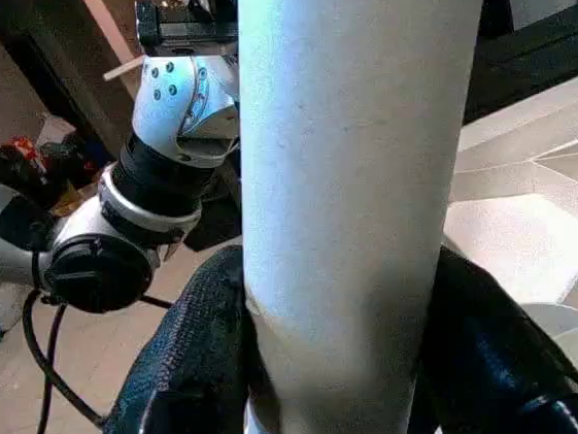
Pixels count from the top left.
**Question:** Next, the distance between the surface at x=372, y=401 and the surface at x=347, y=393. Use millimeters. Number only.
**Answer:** 7

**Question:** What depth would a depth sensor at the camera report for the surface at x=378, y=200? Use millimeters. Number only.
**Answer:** 64

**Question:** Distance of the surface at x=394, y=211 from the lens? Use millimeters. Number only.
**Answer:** 65

